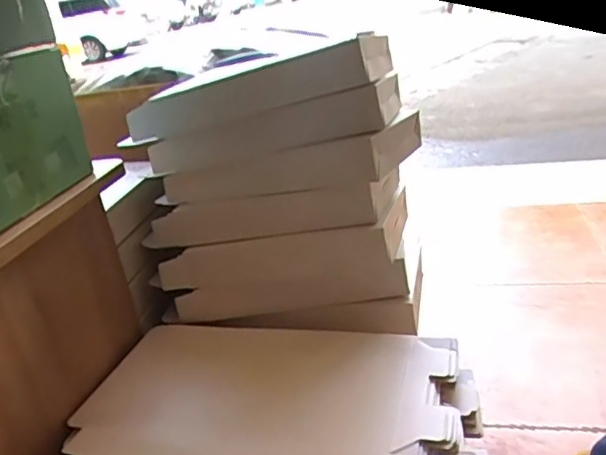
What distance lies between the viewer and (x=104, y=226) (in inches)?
28.11

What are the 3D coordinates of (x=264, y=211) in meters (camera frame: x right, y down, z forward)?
(-0.048, -0.020, 0.712)

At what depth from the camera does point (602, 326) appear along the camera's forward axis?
1387mm

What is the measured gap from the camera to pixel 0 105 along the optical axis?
539 millimetres

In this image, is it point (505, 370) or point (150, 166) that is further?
point (505, 370)

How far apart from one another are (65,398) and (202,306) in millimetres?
216

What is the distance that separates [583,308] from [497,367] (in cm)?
32.6

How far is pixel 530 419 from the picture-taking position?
1187 mm

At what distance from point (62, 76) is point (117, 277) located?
255 millimetres

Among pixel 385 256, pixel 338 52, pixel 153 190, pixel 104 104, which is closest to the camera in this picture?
pixel 338 52

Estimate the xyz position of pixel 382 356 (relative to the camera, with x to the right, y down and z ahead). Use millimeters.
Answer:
(92, 149, 666)

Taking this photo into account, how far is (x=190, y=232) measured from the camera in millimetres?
766

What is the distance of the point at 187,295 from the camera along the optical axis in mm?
795

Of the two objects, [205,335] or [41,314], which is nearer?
[41,314]

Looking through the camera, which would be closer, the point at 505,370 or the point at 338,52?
the point at 338,52

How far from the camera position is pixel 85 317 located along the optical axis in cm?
67.4

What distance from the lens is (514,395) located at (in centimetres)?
124.0

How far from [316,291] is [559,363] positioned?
821 millimetres

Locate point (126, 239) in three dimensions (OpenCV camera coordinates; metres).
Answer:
(-0.249, 0.017, 0.815)

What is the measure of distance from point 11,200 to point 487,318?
1.251m

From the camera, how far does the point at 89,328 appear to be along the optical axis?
2.228 feet

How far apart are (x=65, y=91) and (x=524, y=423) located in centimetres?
105.8

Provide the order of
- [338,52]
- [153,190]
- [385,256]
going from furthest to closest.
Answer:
[153,190] → [385,256] → [338,52]
